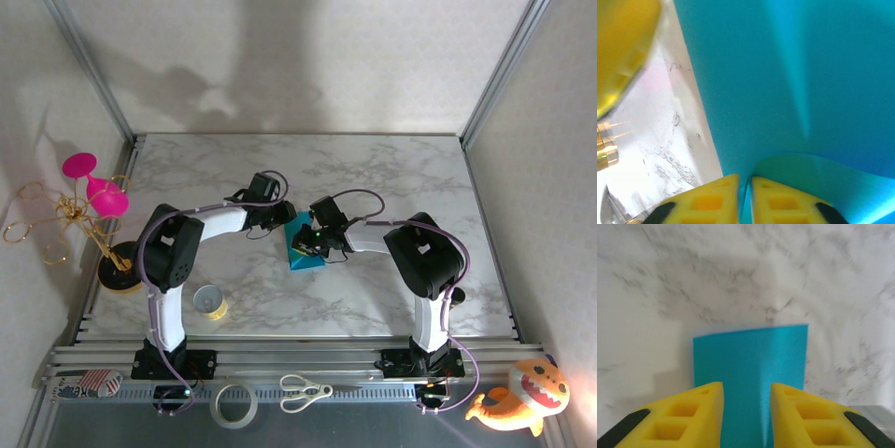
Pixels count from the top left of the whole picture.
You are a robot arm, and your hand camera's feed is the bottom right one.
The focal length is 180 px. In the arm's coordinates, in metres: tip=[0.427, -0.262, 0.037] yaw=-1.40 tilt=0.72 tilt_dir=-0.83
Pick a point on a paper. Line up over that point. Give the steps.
Paper: pixel (750, 359)
Going straight down, the gripper lands at: (727, 379)
Error right in the image ≈ 0.018 m
Error up in the image ≈ 0.010 m
Image right, in the arm's axes = (cos(yaw), sin(yaw)) = (cos(-1.40), sin(-1.40)) = (0.170, -0.985)
Image up, in the arm's axes = (-sin(yaw), cos(yaw)) = (0.985, 0.170)
Move = error right × image right + error up × image up = 0.018 × (0.170, -0.985) + 0.010 × (0.985, 0.170) = (0.013, -0.016) m
Goal = tip + move = (0.427, -0.262) + (0.013, -0.016) = (0.440, -0.278) m
Length of the move = √(0.013² + (-0.016)²) = 0.021 m
Lined up before moving (within 0.02 m)? 0.021 ≥ 0.02, so no
